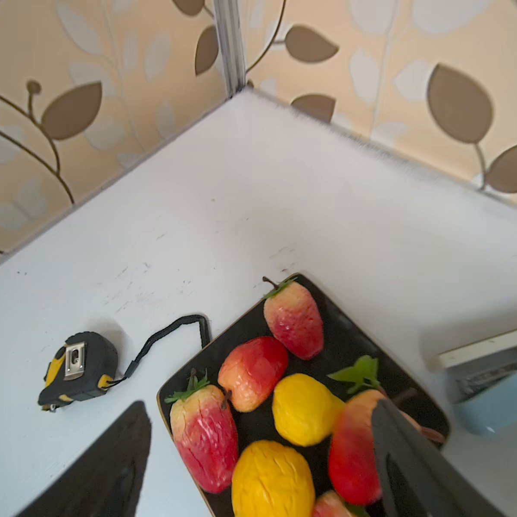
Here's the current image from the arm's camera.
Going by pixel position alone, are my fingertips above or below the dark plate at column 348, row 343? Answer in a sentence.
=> In the photo, the fingertips are below the dark plate at column 348, row 343.
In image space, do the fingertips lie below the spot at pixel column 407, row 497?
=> No.
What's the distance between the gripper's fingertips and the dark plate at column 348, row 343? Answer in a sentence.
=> The separation between the fingertips and the dark plate at column 348, row 343 measures 0.232 m.
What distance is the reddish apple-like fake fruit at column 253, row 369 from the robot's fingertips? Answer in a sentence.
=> The distance separating the reddish apple-like fake fruit at column 253, row 369 from the fingertips is 0.175 m.
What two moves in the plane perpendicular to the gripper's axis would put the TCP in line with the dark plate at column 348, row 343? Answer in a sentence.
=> It's 0.094 m right and 0.130 m down in the gripper's frame.
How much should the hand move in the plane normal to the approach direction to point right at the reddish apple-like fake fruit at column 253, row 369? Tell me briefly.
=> Move 0.004 m left and 0.120 m down.
